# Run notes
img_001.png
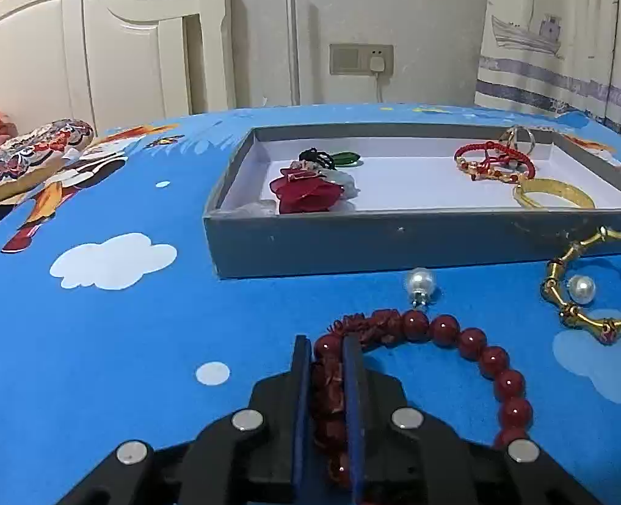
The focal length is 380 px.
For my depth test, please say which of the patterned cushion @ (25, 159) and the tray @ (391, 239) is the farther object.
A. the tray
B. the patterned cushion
B
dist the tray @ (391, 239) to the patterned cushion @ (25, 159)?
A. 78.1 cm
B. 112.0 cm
A
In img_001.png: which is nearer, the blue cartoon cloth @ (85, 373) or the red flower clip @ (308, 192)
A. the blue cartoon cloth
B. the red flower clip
A
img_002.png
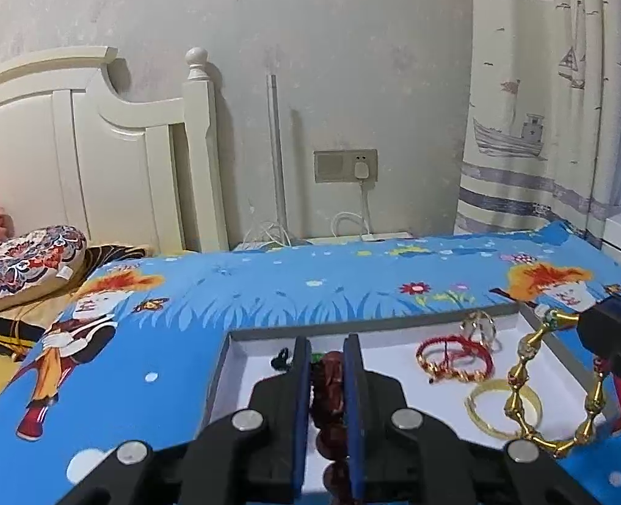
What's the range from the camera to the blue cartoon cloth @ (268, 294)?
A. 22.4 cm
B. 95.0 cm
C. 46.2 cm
C
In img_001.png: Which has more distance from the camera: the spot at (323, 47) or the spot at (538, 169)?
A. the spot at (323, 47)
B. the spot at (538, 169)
A
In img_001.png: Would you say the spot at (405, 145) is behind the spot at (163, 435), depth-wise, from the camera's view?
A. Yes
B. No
A
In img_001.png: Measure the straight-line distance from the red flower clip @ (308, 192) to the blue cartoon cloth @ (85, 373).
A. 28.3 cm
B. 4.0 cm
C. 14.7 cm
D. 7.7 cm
C
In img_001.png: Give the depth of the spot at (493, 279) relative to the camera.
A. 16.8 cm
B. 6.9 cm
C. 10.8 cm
A
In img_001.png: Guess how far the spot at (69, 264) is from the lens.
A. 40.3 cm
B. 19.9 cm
B
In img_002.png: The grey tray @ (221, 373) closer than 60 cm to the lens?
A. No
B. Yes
B
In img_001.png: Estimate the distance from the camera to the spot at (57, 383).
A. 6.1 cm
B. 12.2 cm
B
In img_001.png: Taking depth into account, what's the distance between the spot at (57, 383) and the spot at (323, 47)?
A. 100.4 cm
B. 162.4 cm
A
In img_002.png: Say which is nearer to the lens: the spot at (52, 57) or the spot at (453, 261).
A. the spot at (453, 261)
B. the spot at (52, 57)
A
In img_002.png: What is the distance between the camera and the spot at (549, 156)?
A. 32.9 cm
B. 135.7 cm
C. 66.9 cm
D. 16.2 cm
C
